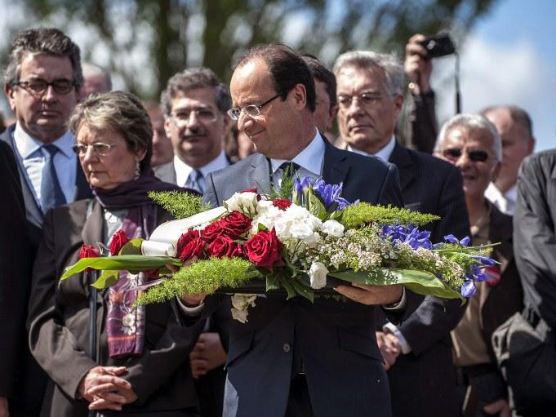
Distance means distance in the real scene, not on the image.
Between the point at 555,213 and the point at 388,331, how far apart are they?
2.37m

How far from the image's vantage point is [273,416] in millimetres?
8242

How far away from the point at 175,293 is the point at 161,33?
88.3 feet

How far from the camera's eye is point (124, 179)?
11.5m

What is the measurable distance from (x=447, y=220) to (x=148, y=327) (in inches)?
76.9

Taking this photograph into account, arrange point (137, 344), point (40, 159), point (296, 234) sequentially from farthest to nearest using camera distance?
point (40, 159)
point (137, 344)
point (296, 234)

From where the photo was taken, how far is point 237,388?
8571 mm

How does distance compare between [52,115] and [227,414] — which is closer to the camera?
[227,414]

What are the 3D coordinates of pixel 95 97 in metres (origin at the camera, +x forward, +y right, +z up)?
(11.84, -1.08, 0.65)

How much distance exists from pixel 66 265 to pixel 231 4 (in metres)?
23.9

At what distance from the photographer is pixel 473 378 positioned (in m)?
13.8

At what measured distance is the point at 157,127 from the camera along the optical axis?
55.3 feet

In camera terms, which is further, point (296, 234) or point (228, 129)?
point (228, 129)

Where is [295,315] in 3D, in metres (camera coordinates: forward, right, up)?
(8.57, 0.07, -0.46)

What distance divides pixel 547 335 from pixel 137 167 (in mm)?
3004

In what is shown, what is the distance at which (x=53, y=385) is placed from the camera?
442 inches

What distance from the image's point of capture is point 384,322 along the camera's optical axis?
11.7 meters

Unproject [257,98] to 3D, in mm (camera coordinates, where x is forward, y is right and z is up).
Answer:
(8844, -90, 484)

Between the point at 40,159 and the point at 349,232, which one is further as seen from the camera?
the point at 40,159

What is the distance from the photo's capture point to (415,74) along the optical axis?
14.9 meters

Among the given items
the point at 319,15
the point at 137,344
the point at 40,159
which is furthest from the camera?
the point at 319,15

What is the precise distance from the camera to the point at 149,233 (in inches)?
435

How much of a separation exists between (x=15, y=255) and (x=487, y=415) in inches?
160
